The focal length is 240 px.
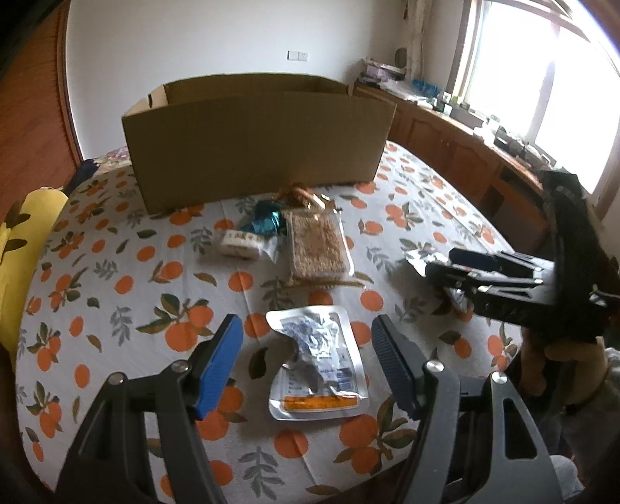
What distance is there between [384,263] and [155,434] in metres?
0.24

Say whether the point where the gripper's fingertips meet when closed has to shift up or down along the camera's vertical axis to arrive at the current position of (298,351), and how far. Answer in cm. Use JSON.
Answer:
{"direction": "down", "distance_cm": 2.3}

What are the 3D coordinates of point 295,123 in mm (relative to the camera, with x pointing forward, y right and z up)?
(216, -13, 136)

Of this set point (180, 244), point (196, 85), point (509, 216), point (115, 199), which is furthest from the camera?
point (509, 216)

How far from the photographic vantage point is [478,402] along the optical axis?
0.172 feet

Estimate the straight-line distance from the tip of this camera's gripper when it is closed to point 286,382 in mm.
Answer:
45

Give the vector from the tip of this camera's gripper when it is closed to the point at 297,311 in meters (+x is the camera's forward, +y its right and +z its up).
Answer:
(0.035, -0.007, -0.004)

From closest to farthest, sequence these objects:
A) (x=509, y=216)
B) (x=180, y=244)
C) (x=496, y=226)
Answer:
(x=180, y=244) < (x=509, y=216) < (x=496, y=226)

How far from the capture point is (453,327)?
7.21 inches

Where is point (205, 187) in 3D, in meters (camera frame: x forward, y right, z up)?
(0.234, -0.112, 0.076)

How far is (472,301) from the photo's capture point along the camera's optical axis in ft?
0.45

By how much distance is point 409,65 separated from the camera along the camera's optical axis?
1.39 metres

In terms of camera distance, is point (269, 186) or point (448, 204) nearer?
point (269, 186)

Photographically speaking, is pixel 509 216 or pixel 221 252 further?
pixel 509 216

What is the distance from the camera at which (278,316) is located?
0.15m

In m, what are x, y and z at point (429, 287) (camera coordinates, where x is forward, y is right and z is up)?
(0.211, 0.118, -0.029)

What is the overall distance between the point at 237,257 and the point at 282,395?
0.12m

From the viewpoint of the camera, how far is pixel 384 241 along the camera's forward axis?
0.25 meters

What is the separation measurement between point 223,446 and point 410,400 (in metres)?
0.12

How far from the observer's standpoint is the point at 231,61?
1.28 meters

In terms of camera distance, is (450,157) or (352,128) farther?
(450,157)

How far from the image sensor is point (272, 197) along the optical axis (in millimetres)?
257

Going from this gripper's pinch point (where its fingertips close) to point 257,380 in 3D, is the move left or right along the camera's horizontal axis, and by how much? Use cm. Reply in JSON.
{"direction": "left", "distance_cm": 3.3}

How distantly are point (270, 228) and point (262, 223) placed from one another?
0.01m

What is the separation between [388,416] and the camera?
0.13 meters

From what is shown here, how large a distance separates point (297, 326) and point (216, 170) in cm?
17.7

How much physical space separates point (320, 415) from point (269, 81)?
1.571 feet
